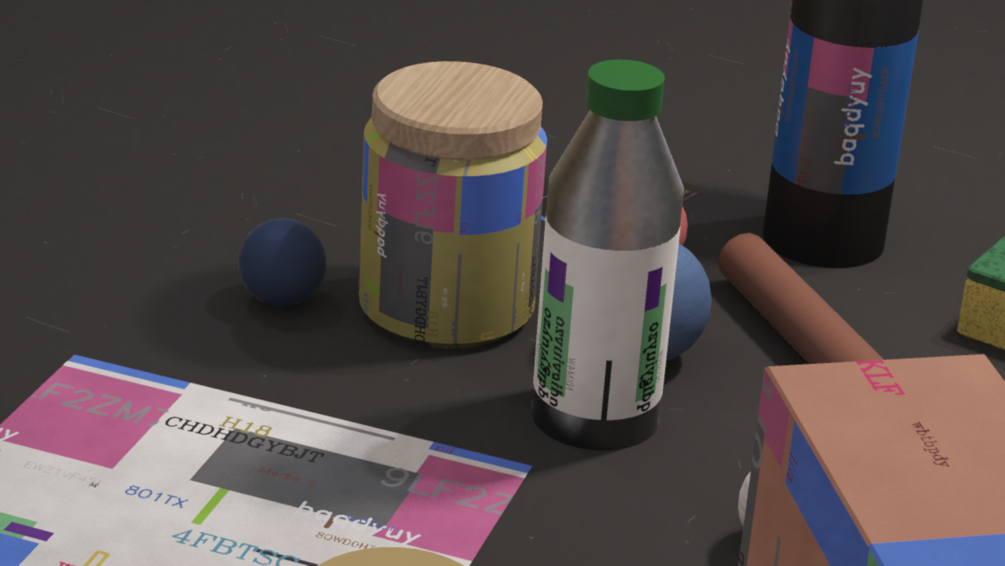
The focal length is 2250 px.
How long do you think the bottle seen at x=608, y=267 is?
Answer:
Roughly 6.4 inches
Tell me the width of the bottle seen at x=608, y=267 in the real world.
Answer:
Roughly 2.1 inches
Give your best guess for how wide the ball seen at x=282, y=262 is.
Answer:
Roughly 1.5 inches
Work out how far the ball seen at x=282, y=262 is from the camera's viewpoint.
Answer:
Roughly 39.3 inches
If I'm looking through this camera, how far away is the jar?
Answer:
Roughly 37.7 inches
